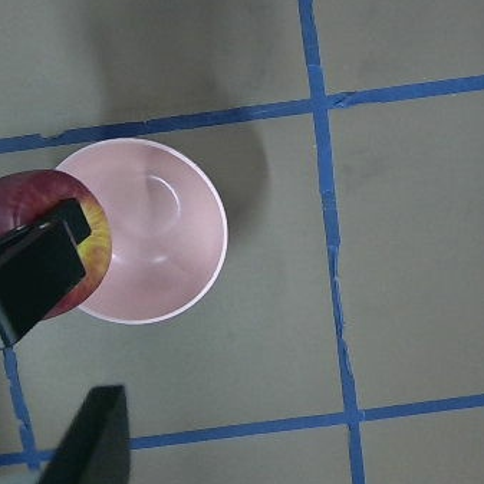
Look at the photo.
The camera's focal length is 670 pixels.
Relative to the jaws, the side-to-side position of the bowl near x=164, y=206 is 9 cm to the left.
To be level with the bowl near x=164, y=206, the gripper must still advance 30 cm.
